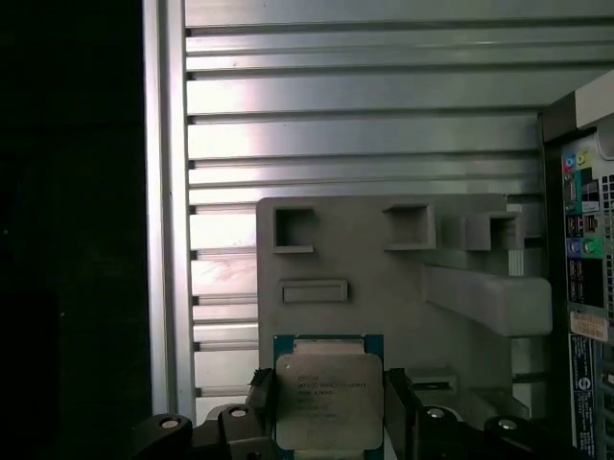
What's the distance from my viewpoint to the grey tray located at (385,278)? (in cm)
Around 32.6 centimeters.

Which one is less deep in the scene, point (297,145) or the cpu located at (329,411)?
The cpu located at (329,411) is nearer.

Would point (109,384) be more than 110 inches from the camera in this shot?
no

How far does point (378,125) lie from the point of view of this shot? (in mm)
Approximately 336 millimeters.

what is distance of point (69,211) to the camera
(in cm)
Close to 116.1 centimeters.

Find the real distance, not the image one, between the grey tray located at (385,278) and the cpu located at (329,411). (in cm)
Estimated: 18.9 centimeters.

